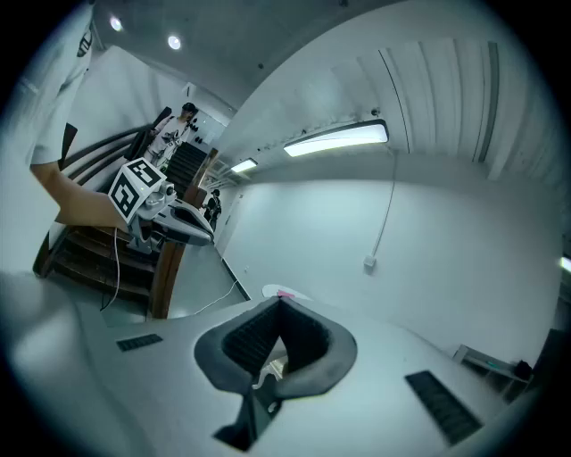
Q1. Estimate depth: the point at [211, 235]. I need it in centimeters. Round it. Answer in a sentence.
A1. The range from the camera to the point at [211, 235] is 25 centimeters.

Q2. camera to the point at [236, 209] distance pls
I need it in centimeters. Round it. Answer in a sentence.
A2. The point at [236, 209] sits 353 centimeters from the camera.

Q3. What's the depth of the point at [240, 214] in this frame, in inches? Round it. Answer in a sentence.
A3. The distance between the lens and the point at [240, 214] is 127 inches.

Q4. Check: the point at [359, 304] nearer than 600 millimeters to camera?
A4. No

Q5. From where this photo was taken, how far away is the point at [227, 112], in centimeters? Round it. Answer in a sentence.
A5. From the viewpoint of this photo, the point at [227, 112] is 417 centimeters away.

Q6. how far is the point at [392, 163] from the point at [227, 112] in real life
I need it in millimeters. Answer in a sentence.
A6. The point at [227, 112] and the point at [392, 163] are 6051 millimeters apart.

